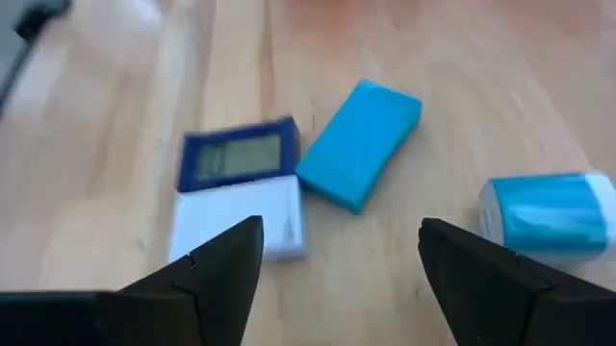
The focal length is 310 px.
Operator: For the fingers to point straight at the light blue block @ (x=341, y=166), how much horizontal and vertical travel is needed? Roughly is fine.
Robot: 4 millimetres to the right, 9 millimetres up
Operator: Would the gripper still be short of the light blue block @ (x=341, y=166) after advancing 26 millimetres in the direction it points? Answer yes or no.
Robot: yes
